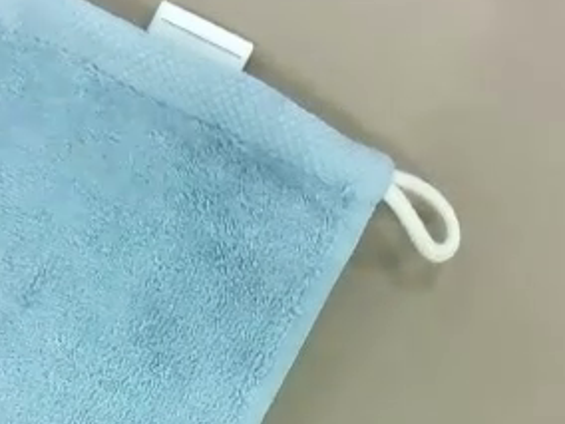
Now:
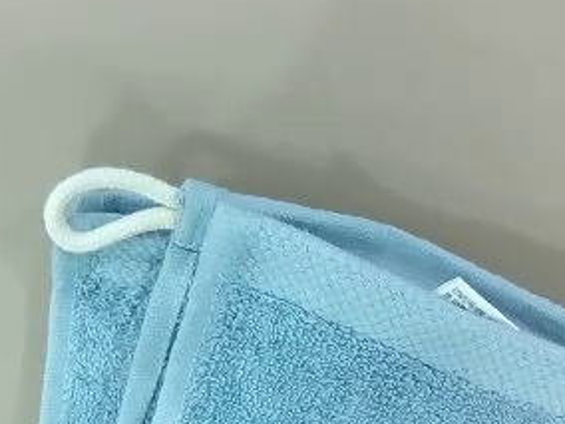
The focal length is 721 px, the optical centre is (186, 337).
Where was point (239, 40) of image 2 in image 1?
out of view
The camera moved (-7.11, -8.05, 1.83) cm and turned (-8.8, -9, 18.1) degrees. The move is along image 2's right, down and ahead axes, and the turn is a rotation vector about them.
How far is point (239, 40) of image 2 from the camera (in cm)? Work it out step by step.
Match in image 1: out of view, so can't triangulate
Estimated depth ≈ 16.3 cm
